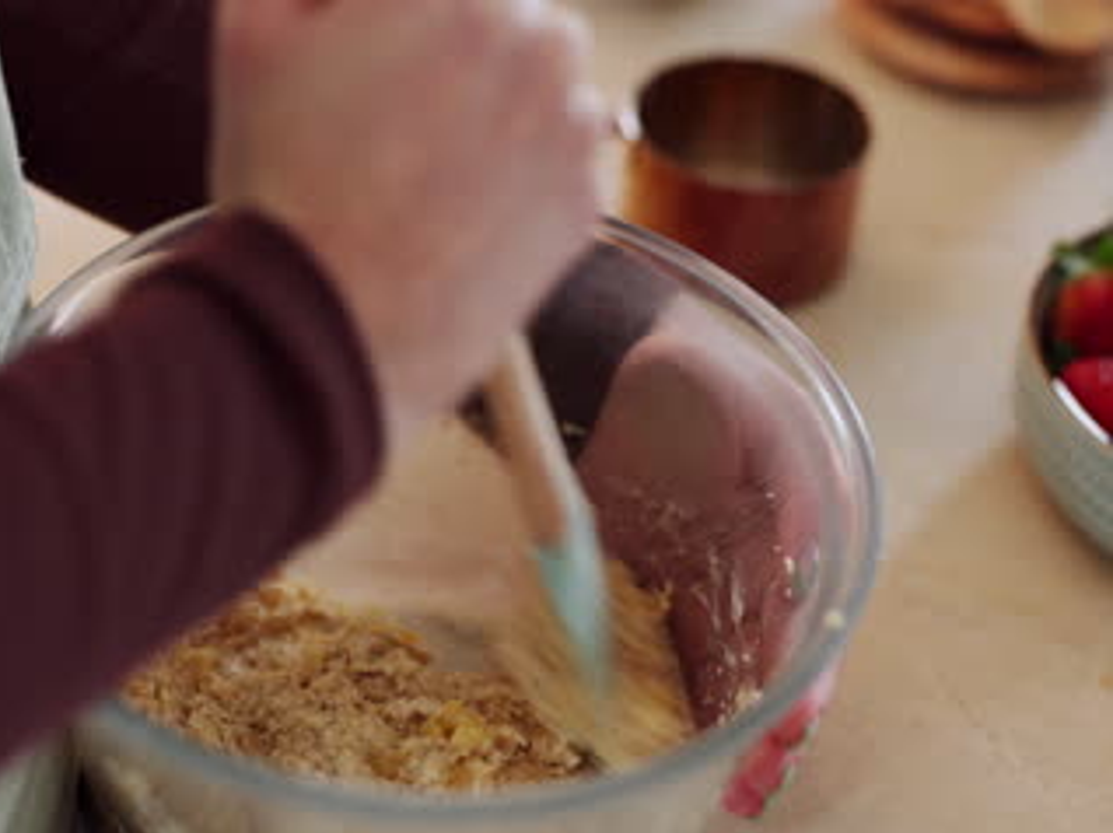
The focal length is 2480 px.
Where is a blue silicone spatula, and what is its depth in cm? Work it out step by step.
Position in the image: (551, 526)
Edges: (512, 341), (596, 698)
Span in pixels = sqrt((596 - 512)^2 + (698 - 341)^2) = 367 px
Real span: about 9.8 cm
Distance = focal length * real span / span in pixels = 2480 * 9.8 / 367 = 66.2 cm
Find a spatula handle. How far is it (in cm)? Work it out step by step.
Position in the image: (530, 442)
Edges: (509, 344), (558, 544)
Span in pixels = sqrt((558 - 509)^2 + (544 - 344)^2) = 206 px
Real span: about 5.4 cm
Distance = focal length * real span / span in pixels = 2480 * 5.4 / 206 = 65.0 cm
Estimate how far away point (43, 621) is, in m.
0.514
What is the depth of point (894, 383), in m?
0.972
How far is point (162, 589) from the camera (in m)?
0.530
